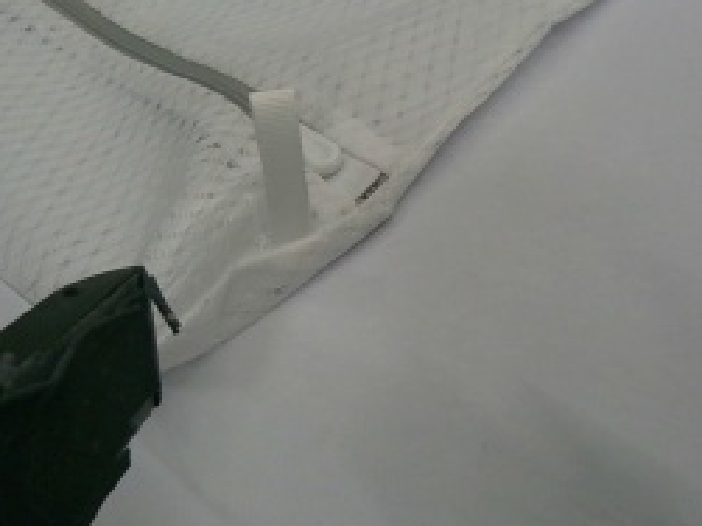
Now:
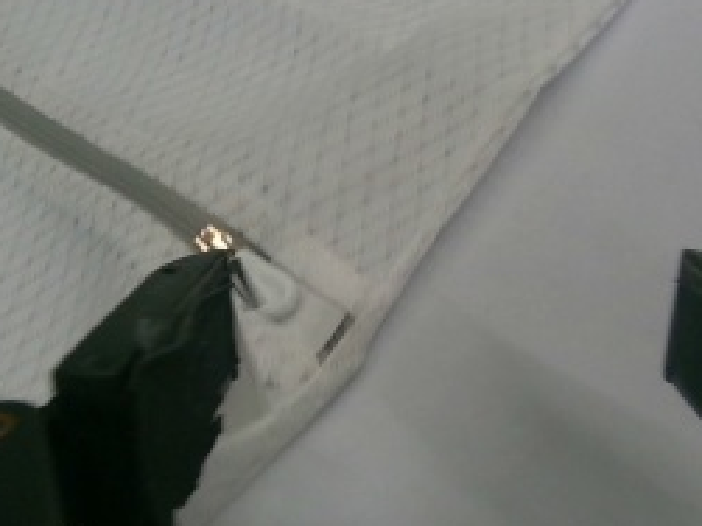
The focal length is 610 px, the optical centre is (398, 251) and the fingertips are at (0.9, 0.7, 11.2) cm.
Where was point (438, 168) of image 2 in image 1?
[465, 75]
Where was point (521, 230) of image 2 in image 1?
[533, 125]
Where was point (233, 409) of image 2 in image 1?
[282, 234]
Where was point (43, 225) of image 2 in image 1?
[131, 109]
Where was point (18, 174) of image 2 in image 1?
[111, 75]
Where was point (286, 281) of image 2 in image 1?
[333, 148]
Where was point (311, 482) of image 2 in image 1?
[343, 299]
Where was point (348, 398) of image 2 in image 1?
[378, 238]
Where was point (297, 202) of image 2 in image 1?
[346, 92]
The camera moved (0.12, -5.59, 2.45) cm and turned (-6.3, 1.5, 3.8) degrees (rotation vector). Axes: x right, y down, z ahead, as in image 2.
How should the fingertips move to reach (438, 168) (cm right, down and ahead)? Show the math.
In image 1: (465, 75)
Lens distortion: small
Corrected for the turn = (465, 75) rotated by (6.3, -1.5, -3.8) degrees = (437, -4)
Disparity in y = -4 - 168 = -172 px
Pixels from centre = -4 - 251 = -255 px
Depth = (focal length * move down - pixels from centre * move ahead) / disparity = (610 * (-5.59) - (-255) * 2.45) / (-172) = (-3409.9 - (-624.75)) / (-172) = -2785.15 / (-172) = 16.2 cm
Right of the camera = (x - centre x) * depth / focal length = (438 - 398) * 16.2 / 610 = 1.1 cm
Down from the camera = (y - centre y) * depth / focal length = (168 - 251) * 16.2 / 610 = -2.2 cm
From the fingertips = (right, down, depth) - fingertips = (1.1, -2.2, 16.2) - (0.9, 0.7, 11.2) = (0.2, -2.9, 5.0) cm
Between the fingers? no
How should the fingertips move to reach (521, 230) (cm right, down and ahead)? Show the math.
In image 1: (533, 125)
Lens distortion: small
Corrected for the turn = (533, 125) rotated by (6.3, -1.5, -3.8) degrees = (509, 46)
Disparity in y = 46 - 230 = -184 px
Pixels from centre = 46 - 251 = -205 px
Depth = (focal length * move down - pixels from centre * move ahead) / disparity = (610 * (-5.59) - (-205) * 2.45) / (-184) = (-3409.9 - (-502.25)) / (-184) = -2907.65 / (-184) = 15.8 cm
Right of the camera = (x - centre x) * depth / focal length = (521 - 398) * 15.8 / 610 = 3.2 cm
Down from the camera = (y - centre y) * depth / focal length = (230 - 251) * 15.8 / 610 = -0.5 cm
From the fingertips = (right, down, depth) - fingertips = (3.2, -0.5, 15.8) - (0.9, 0.7, 11.2) = (2.3, -1.2, 4.6) cm
Between the fingers? no
